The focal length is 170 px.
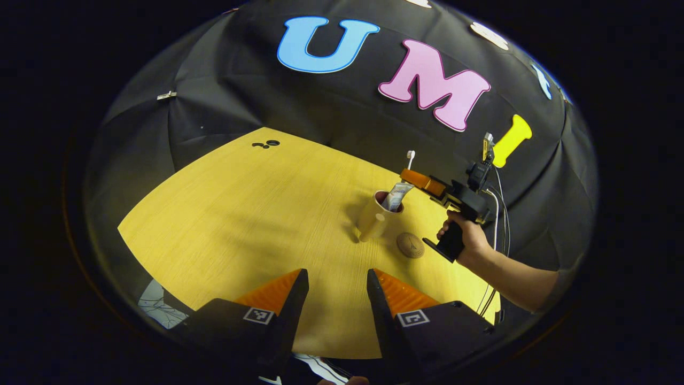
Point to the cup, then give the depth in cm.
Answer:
(374,216), 31.0 cm

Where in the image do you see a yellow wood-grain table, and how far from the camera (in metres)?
(241, 214), 0.316 metres

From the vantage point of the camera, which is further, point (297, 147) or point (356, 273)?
point (297, 147)

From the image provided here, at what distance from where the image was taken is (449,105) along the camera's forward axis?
1.389ft

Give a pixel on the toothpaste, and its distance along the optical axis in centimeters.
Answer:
[396, 194], 32.6 centimeters

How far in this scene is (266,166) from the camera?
47.2 cm

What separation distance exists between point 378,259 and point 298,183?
30.3 centimetres

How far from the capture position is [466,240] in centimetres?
23.6

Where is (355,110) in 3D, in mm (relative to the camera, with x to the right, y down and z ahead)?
(50, -356, 545)

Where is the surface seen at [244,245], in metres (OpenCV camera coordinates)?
(-0.177, 0.101, 0.266)

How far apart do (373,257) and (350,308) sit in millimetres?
139

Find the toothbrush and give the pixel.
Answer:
(410, 156)

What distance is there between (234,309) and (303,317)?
196 millimetres

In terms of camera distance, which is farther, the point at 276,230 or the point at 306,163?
the point at 306,163

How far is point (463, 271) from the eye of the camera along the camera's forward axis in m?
0.372

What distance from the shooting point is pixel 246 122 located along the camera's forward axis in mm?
627

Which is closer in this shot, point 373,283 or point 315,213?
point 373,283

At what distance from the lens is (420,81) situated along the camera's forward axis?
0.392 m

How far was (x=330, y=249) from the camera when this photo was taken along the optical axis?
32.9cm

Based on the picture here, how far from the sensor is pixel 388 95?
470mm

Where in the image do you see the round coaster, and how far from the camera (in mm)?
(409, 244), 406 mm

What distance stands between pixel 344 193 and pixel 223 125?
0.681m
